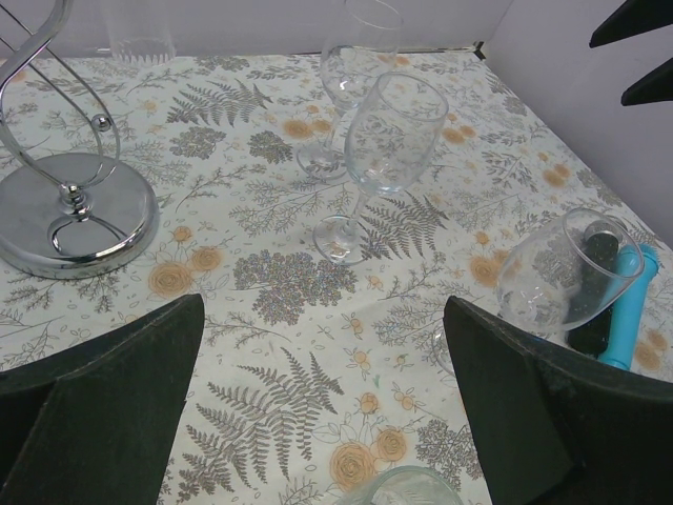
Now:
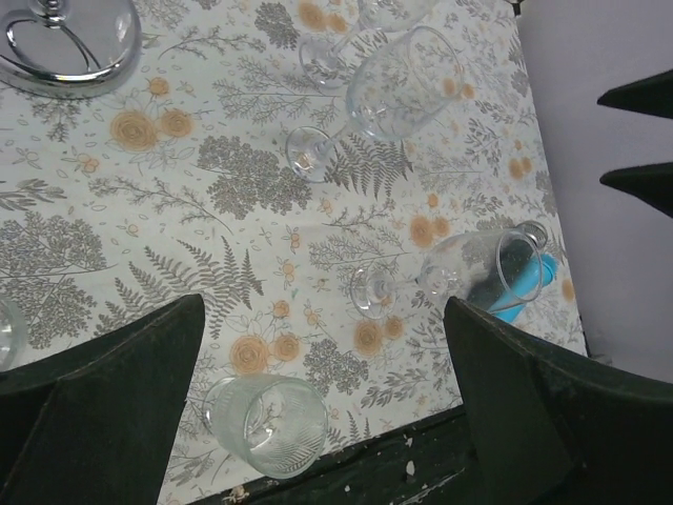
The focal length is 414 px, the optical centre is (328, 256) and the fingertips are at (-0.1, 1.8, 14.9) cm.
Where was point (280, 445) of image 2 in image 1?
out of view
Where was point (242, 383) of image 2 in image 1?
[351, 497]
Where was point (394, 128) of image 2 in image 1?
[405, 175]
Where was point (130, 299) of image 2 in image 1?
[207, 443]
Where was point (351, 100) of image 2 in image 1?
[353, 169]
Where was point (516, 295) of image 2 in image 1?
[623, 275]
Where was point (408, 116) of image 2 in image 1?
[413, 160]
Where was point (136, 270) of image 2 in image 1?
[205, 411]
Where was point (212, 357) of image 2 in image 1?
[312, 482]
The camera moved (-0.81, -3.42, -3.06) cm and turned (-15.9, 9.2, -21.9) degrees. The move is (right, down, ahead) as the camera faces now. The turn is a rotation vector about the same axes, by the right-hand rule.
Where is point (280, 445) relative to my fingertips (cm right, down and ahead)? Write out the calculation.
Same point in image 1: out of view, so can't triangulate
Estimated depth ≈ 30.8 cm
Right of the camera = (x − centre x) × depth / focal length = (280 − 328) × 30.8 / 414 = -3.6 cm
Down from the camera = (y − centre y) × depth / focal length = (445 − 256) × 30.8 / 414 = 14.1 cm
Offset = (right, down, depth) − fingertips = (-3.6, 14.1, 30.8) − (-0.1, 1.8, 14.9) = (-3.5, 12.3, 15.9) cm
Would closing now pinch that exact spot? no
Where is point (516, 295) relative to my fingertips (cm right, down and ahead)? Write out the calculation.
Same point in image 1: (623, 275)
Lens distortion: small
Without the rotation = (623, 275) rotated by (15.9, -9.2, 21.9) degrees = (527, 252)
Shift in y = 252 − 295 = -43 px
Pixels from centre = 252 − 256 = -4 px
Depth = (focal length × move down − pixels from centre × move ahead) / shift = (414 × (-3.42) − (-4) × (-3.06)) / (-43) = (-1415.88 − 12.24) / (-43) = -1428.12 / (-43) = 33.2 cm
Right of the camera ≈ 15.3 cm
Down from the camera ≈ 3.1 cm
Offset = (right, down, depth) − fingertips = (15.3, 3.1, 33.2) − (-0.1, 1.8, 14.9) = (15.4, 1.3, 18.3) cm
Would closing now pinch that exact spot? no
